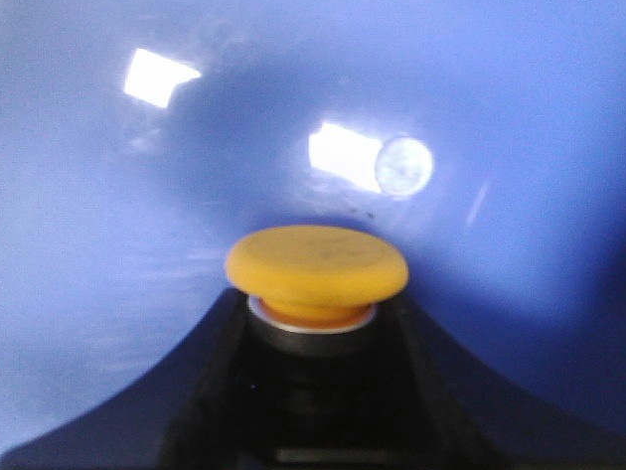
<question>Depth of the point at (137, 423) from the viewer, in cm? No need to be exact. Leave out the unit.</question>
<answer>7</answer>
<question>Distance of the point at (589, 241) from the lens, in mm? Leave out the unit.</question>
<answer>136</answer>
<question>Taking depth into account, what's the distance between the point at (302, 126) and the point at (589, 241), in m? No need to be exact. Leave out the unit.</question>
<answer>0.09</answer>
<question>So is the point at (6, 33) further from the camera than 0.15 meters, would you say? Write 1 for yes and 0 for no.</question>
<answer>0</answer>
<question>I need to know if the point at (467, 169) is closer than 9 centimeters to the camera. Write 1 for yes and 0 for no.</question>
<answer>0</answer>
